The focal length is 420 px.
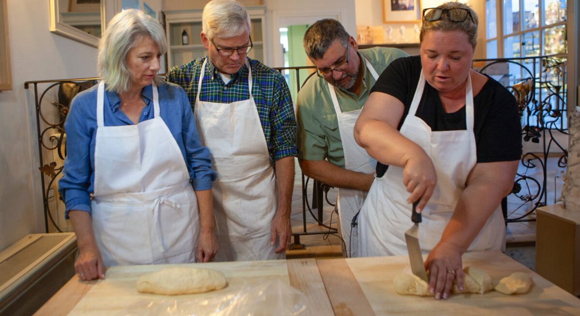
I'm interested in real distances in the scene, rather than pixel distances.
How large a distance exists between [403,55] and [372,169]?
548 millimetres

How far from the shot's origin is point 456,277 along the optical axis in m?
1.02

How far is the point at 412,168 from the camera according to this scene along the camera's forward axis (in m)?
0.96

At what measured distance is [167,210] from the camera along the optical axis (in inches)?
56.6

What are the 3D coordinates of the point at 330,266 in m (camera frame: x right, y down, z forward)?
(0.11, 0.30, 1.17)

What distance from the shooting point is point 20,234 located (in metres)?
2.62

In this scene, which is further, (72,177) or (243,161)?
(243,161)

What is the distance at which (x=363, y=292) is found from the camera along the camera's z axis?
1014 mm

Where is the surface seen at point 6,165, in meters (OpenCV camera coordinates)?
(-1.68, 0.04, 2.50)

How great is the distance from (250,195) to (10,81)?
1.74m

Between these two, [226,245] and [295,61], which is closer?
[226,245]

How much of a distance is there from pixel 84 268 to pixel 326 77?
3.74ft

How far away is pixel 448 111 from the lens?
4.23 ft

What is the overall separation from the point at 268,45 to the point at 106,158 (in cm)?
528

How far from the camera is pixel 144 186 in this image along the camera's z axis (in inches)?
55.9

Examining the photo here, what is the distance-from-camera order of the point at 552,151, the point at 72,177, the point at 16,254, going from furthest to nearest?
the point at 552,151 → the point at 16,254 → the point at 72,177

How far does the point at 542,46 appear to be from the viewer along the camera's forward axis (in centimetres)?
588

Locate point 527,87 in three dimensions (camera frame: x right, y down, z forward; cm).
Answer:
(228, -68, 405)

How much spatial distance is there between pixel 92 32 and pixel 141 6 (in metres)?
1.67

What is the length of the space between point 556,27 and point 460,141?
5500 mm

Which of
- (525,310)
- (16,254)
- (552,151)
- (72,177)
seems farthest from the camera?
(552,151)

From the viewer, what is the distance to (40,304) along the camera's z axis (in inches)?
88.4

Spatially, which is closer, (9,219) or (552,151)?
(9,219)
